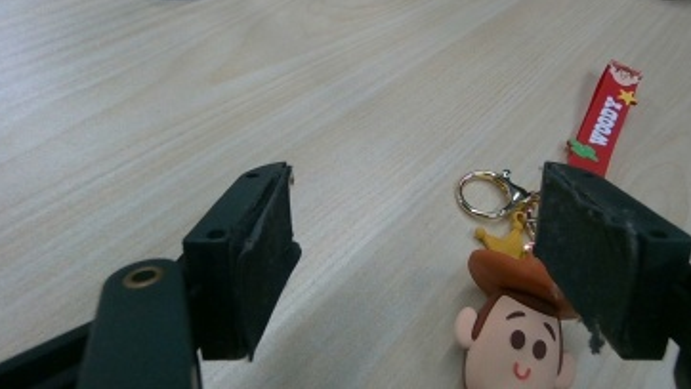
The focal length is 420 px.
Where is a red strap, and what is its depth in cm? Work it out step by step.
Pixel: (590, 149)
Edge pixels: (589, 111), (621, 125)
Span in the image = sqrt((621 - 589)**2 + (125 - 111)**2) = 35 px
Real span ~ 1.5 cm
Depth = focal length * real span / span in the image = 420 * 1.5 / 35 = 18.0 cm
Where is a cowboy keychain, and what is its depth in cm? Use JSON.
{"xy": [508, 332], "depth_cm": 11.2}
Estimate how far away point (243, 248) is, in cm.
6.9
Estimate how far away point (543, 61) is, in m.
0.235
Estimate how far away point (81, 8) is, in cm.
20.1
